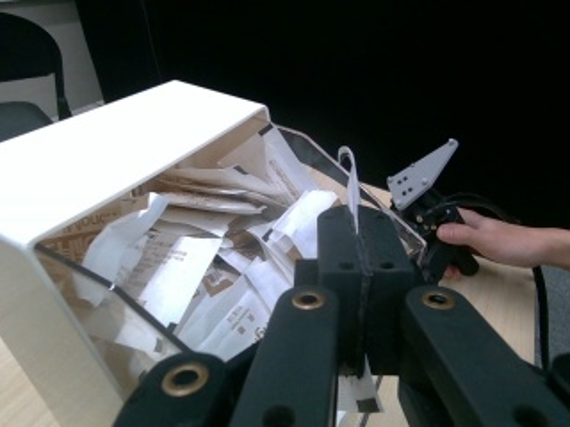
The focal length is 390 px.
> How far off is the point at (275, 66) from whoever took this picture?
About 1.062 m.
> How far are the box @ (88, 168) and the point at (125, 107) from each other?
They're about 0.059 m apart.
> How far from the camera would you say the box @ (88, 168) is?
0.154 m, roughly.
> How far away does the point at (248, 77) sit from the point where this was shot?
Roughly 1.158 m from the viewpoint.
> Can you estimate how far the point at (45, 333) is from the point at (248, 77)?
About 1.098 m.
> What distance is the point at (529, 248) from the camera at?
Maybe 0.395 m.
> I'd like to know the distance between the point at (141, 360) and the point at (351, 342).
Approximately 0.105 m.
